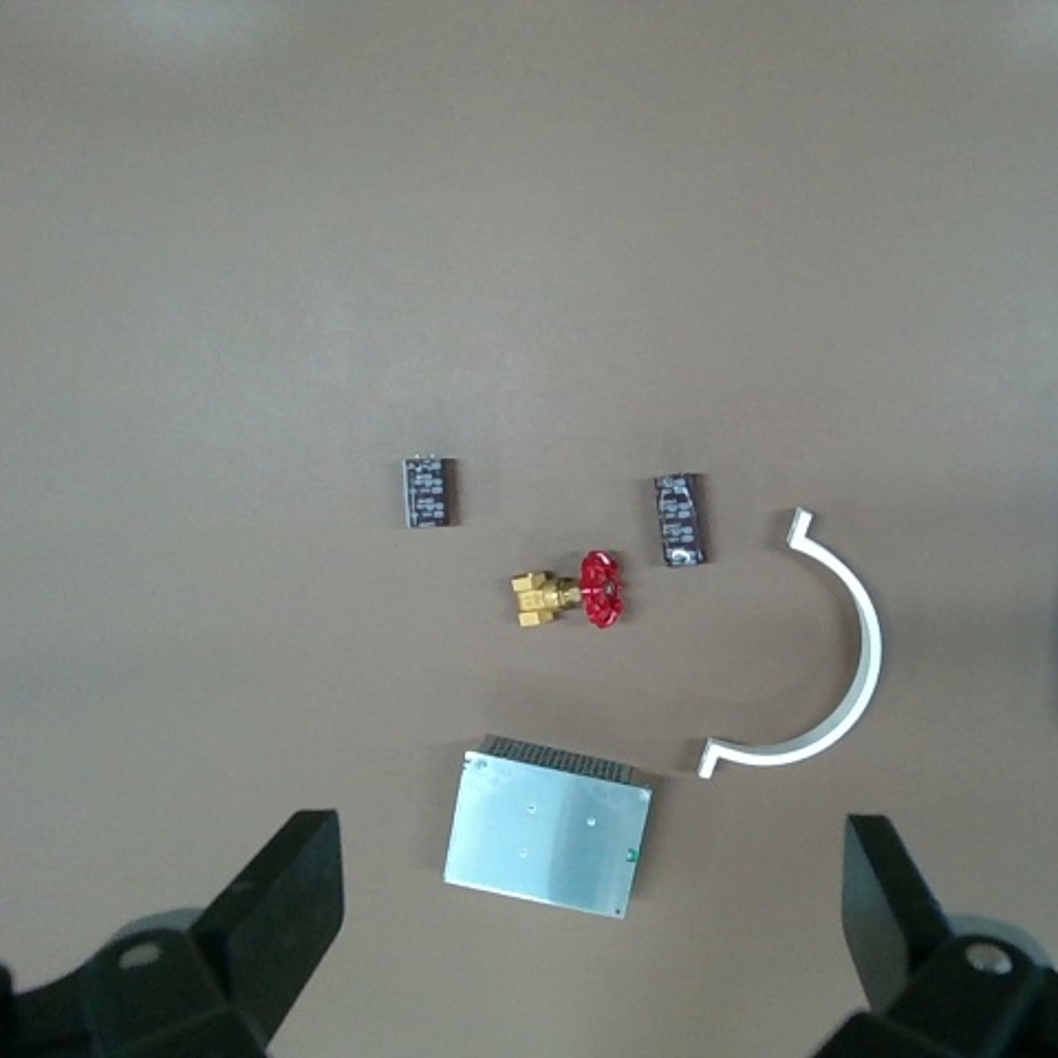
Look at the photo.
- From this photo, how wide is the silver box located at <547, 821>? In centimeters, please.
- 12.8 cm
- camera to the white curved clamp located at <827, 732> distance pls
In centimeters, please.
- 58.7 cm
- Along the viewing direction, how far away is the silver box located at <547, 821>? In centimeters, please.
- 58.4 cm
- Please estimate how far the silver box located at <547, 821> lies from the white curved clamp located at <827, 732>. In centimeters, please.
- 20.1 cm
